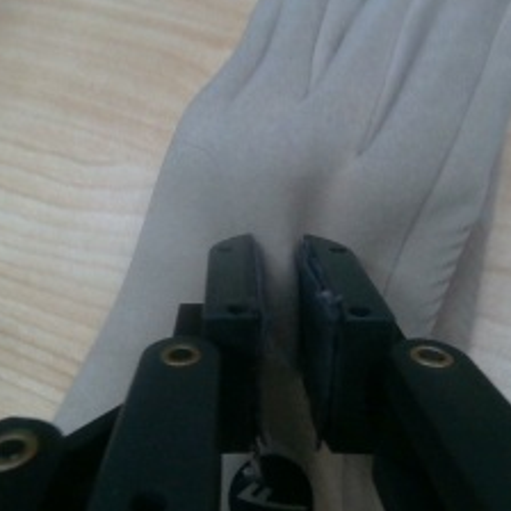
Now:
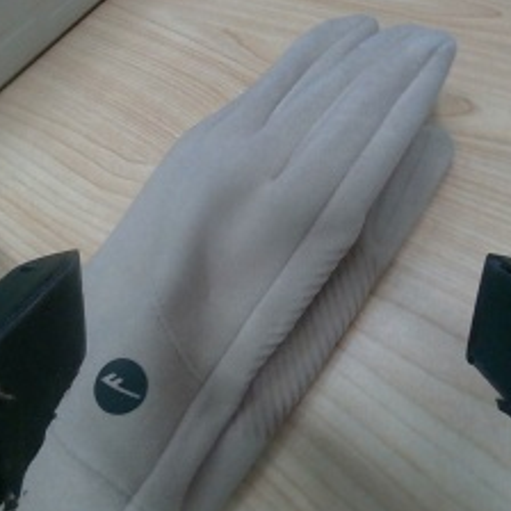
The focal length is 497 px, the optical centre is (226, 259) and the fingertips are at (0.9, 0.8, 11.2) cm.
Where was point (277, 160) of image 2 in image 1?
[358, 124]
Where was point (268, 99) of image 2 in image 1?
[301, 43]
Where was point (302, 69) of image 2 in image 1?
[324, 2]
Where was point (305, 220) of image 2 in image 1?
[417, 199]
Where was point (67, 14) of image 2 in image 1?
out of view
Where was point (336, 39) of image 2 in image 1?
out of view
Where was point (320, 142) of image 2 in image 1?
[419, 91]
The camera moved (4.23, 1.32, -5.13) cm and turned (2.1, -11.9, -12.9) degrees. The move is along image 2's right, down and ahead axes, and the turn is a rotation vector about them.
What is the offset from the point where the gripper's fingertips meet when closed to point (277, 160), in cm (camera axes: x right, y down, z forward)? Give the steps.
Match in image 1: (358, 124)
Lens distortion: small
With the camera's turn undone = (358, 124) rotated by (-2.1, 11.9, 12.9) degrees = (502, 180)
Parallax in x = 502 - 277 = 225 px
Pixels from centre = 502 - 226 = 276 px
Depth = (focal length × move right - pixels from centre × move ahead) / parallax = (497 × 4.23 - 276 × (-5.13)) / 225 = (2102.31 - (-1415.88)) / 225 = 3518.19 / 225 = 15.6 cm
Right of the camera = (x - centre x) × depth / focal length = (277 - 226) × 15.6 / 497 = 1.6 cm
Down from the camera = (y - centre y) × depth / focal length = (160 - 259) × 15.6 / 497 = -3.1 cm
From the fingertips = (right, down, depth) - fingertips = (1.6, -3.1, 15.6) - (0.9, 0.8, 11.2) = (0.7, -3.9, 4.4) cm
Would closing now pinch that exact spot? no
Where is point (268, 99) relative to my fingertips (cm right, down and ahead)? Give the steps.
Match in image 1: (301, 43)
Lens distortion: small
With the camera's turn undone = (301, 43) rotated by (-2.1, 11.9, 12.9) degrees = (457, 86)
Parallax in x = 457 - 268 = 189 px
Pixels from centre = 457 - 226 = 231 px
Depth = (focal length × move right - pixels from centre × move ahead) / parallax = (497 × 4.23 - 231 × (-5.13)) / 189 = (2102.31 - (-1185.03)) / 189 = 3287.34 / 189 = 17.4 cm
Right of the camera = (x - centre x) × depth / focal length = (268 - 226) × 17.4 / 497 = 1.5 cm
Down from the camera = (y - centre y) × depth / focal length = (99 - 259) × 17.4 / 497 = -5.6 cm
From the fingertips = (right, down, depth) - fingertips = (1.5, -5.6, 17.4) - (0.9, 0.8, 11.2) = (0.6, -6.4, 6.2) cm
Would closing now pinch that exact spot? no
